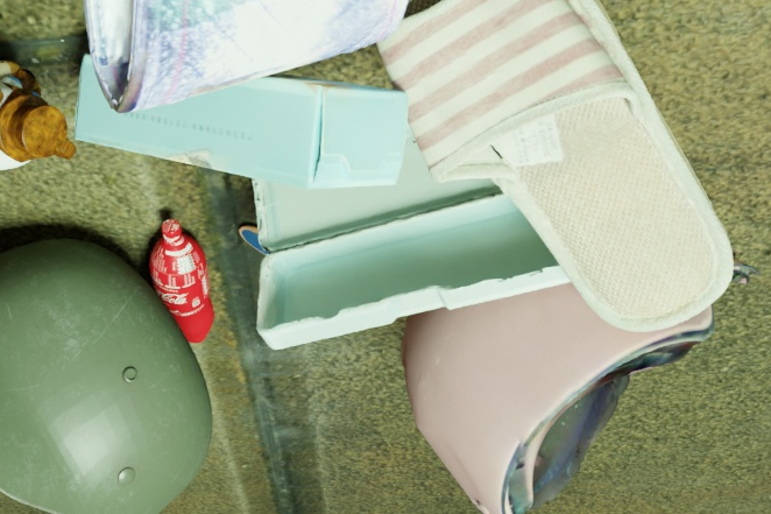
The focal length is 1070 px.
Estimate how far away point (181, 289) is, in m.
0.775
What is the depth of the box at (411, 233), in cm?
65.7
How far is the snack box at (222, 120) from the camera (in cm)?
56.6
